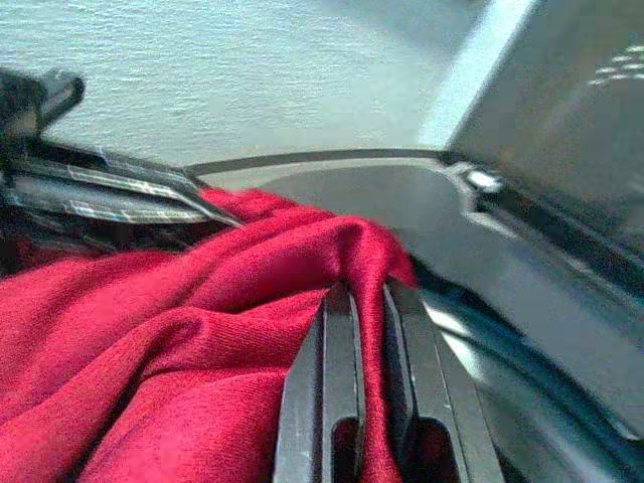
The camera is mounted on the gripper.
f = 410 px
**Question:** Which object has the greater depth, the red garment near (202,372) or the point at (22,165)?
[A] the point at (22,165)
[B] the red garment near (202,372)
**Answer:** [A]

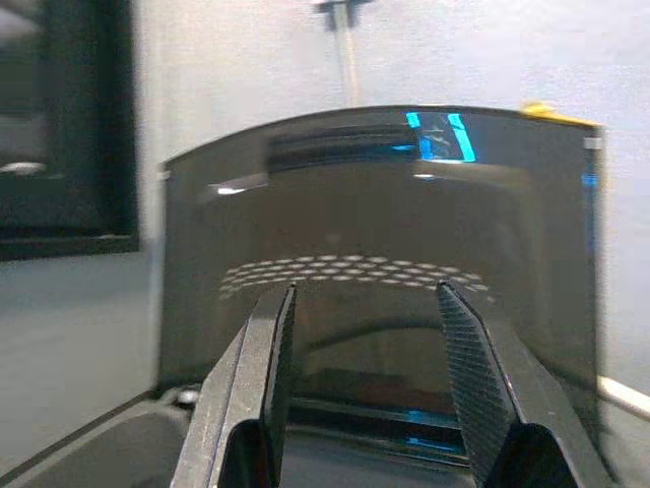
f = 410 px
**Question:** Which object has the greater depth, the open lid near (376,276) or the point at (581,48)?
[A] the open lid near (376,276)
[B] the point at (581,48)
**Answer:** [B]

